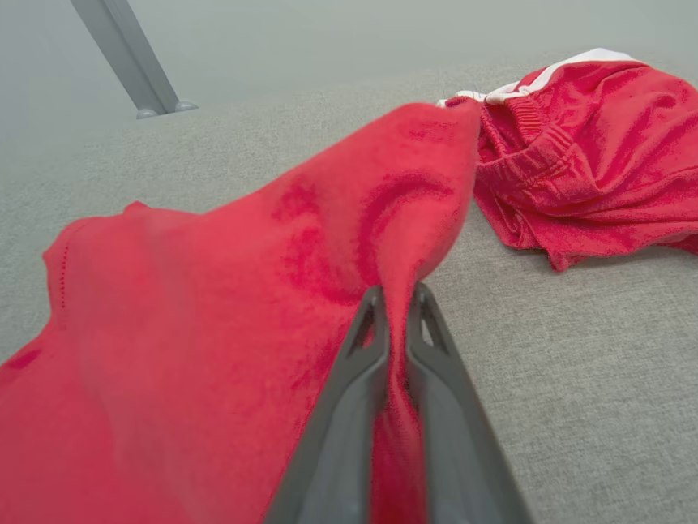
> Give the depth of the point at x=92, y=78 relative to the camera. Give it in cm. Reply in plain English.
The photo places the point at x=92, y=78 at a depth of 63.5 cm.
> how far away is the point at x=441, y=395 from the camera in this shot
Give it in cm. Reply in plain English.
The point at x=441, y=395 is at a depth of 7.0 cm.
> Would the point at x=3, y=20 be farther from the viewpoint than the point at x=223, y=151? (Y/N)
Y
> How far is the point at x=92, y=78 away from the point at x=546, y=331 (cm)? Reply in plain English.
Straight-line distance, the point at x=92, y=78 to the point at x=546, y=331: 73.7 cm.
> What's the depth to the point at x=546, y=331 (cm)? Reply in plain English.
From the lens, the point at x=546, y=331 is about 17.4 cm away.
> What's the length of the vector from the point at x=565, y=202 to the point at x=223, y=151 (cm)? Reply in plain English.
The actual distance between the point at x=565, y=202 and the point at x=223, y=151 is close to 23.8 cm.
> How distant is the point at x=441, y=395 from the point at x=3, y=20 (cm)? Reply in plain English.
In the real scene, the point at x=3, y=20 and the point at x=441, y=395 are separated by 79.1 cm, point to point.
